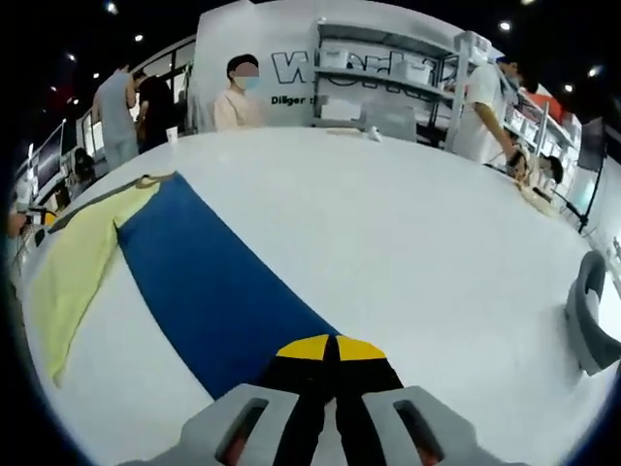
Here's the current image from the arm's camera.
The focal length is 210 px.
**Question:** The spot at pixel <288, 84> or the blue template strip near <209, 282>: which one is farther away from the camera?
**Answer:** the spot at pixel <288, 84>

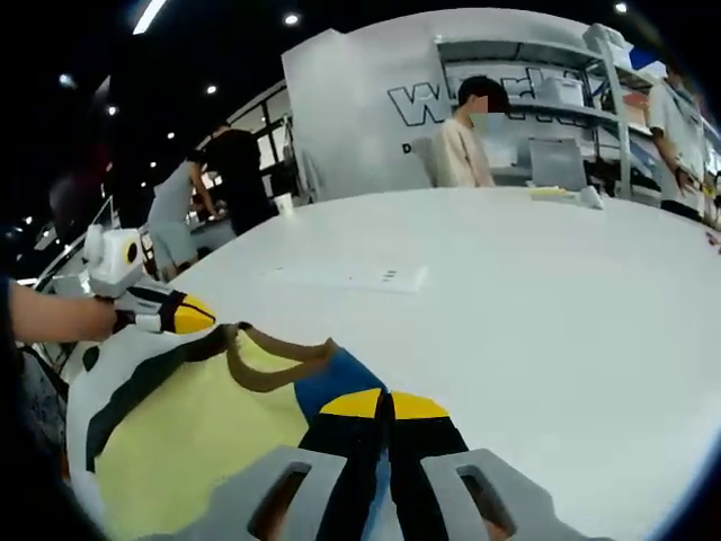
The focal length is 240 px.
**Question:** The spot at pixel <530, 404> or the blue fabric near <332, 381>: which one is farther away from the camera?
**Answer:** the blue fabric near <332, 381>

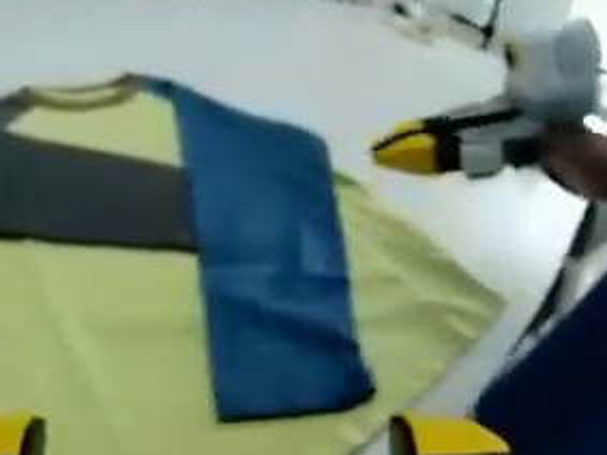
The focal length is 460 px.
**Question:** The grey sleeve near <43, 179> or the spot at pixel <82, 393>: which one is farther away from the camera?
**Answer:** the grey sleeve near <43, 179>

